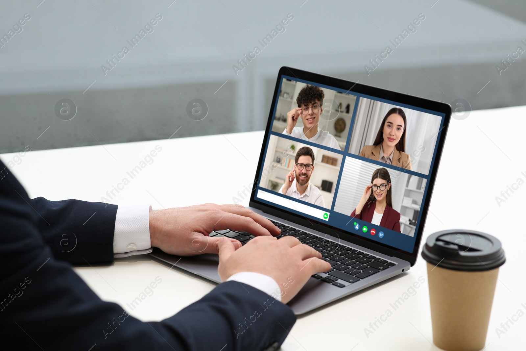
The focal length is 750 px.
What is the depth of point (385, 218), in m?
0.984
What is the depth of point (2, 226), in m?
0.669
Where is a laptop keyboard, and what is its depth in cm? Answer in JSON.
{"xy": [329, 251], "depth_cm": 99.1}
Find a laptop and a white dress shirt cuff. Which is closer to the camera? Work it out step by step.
Laptop: pixel (342, 180), depth: about 102.6 cm
White dress shirt cuff: pixel (259, 282), depth: about 84.0 cm
Comparison: 84.0 < 102.6
Answer: white dress shirt cuff
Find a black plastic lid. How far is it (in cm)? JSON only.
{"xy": [464, 250], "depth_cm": 76.1}
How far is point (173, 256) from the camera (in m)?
1.004
